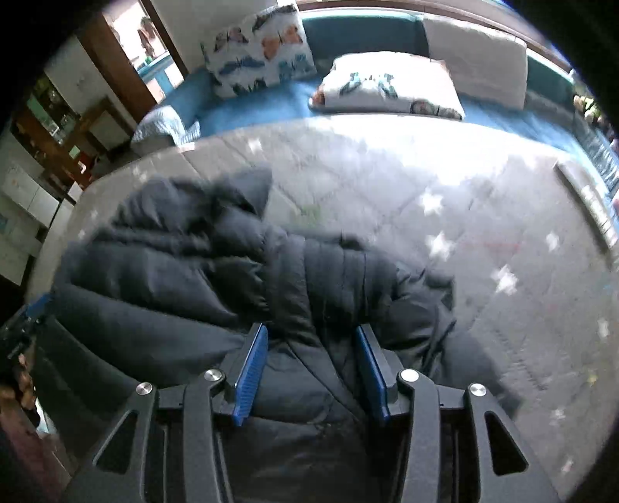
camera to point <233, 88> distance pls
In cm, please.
roughly 108.0 centimeters
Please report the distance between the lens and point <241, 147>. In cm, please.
roughly 26.1 centimeters
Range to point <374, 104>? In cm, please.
roughly 71.0 centimeters
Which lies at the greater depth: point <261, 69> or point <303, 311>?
point <261, 69>
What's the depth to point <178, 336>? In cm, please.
roughly 10.9 centimeters
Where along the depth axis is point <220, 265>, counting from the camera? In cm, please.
roughly 12.5 centimeters
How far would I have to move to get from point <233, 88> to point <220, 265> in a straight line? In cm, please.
roughly 139.9 centimeters
